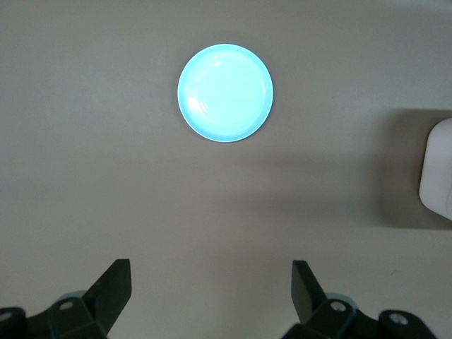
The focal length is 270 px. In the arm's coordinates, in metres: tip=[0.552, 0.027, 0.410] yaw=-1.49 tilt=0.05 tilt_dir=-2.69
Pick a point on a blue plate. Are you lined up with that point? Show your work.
Blue plate: pixel (224, 90)
Spot straight below the gripper: (220, 176)
Offset right in the image ≈ 0.014 m
Offset up in the image ≈ 0.174 m
Image right, in the arm's axes = (cos(yaw), sin(yaw)) = (cos(-1.49), sin(-1.49)) = (0.081, -0.997)
Image up, in the arm's axes = (-sin(yaw), cos(yaw)) = (0.997, 0.081)
Move = offset right · image right + offset up · image up = 0.014 · (0.081, -0.997) + 0.174 · (0.997, 0.081) = (0.175, 0.000) m
New position = tip + move = (0.552, 0.027) + (0.175, 0.000) = (0.727, 0.027) m
Length of the move = √(0.175² + 0.000²) = 0.175 m
Lined up (within 0.02 m)? 0.175 ≥ 0.02, so no
